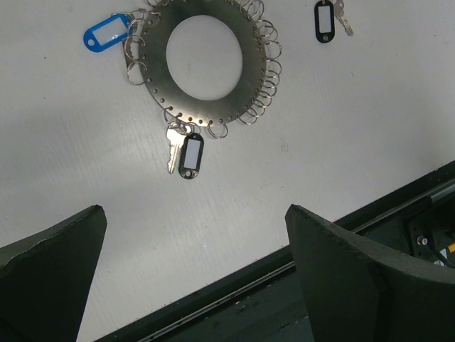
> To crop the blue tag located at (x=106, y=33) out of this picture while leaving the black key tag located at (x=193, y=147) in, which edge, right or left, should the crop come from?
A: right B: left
B
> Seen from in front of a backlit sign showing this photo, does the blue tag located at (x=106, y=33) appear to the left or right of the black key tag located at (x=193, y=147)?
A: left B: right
A
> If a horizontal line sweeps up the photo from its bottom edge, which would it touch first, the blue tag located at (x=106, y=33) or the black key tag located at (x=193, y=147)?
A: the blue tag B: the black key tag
B
